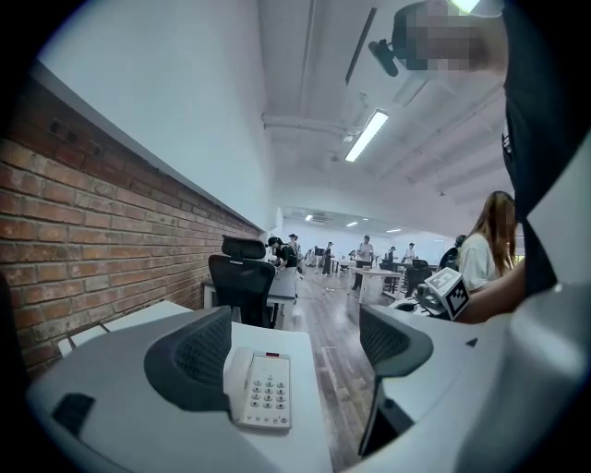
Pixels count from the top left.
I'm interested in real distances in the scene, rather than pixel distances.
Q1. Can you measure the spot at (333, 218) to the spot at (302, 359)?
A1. ~5105 millimetres

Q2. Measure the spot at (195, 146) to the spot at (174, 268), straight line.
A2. They're about 747 millimetres apart.

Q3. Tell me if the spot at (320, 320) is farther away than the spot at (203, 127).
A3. Yep.

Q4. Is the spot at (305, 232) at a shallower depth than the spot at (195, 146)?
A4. Nope.

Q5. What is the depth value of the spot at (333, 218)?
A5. Roughly 5182 millimetres from the viewpoint.

